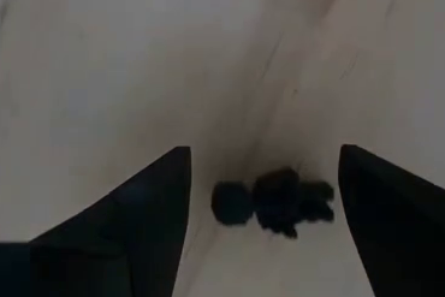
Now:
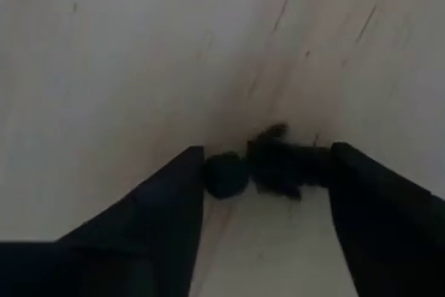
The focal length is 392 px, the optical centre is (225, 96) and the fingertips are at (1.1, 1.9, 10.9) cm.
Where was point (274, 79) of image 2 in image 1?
[261, 116]
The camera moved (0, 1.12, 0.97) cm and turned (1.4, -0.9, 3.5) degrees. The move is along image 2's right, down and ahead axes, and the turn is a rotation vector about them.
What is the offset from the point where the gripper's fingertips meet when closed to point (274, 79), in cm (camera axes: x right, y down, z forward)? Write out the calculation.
Match in image 1: (261, 116)
Lens distortion: small
Corrected for the turn = (261, 116) rotated by (-1.4, 0.9, -3.5) degrees = (269, 123)
Parallax in y = 123 - 79 = 44 px
Pixels from centre = 123 - 96 = 27 px
Depth = (focal length * move down - pixels from centre * move ahead) / parallax = (392 * 1.12 - 27 * 0.97) / 44 = (439.04 - 26.19) / 44 = 412.85 / 44 = 9.4 cm
Right of the camera = (x - centre x) * depth / focal length = (274 - 225) * 9.4 / 392 = 1.2 cm
Down from the camera = (y - centre y) * depth / focal length = (79 - 96) * 9.4 / 392 = -0.4 cm
From the fingertips = (right, down, depth) - fingertips = (1.2, -0.4, 9.4) - (1.1, 1.9, 10.9) = (0.1, -2.3, -1.5) cm
If I closed now, would that point be between the fingertips? no
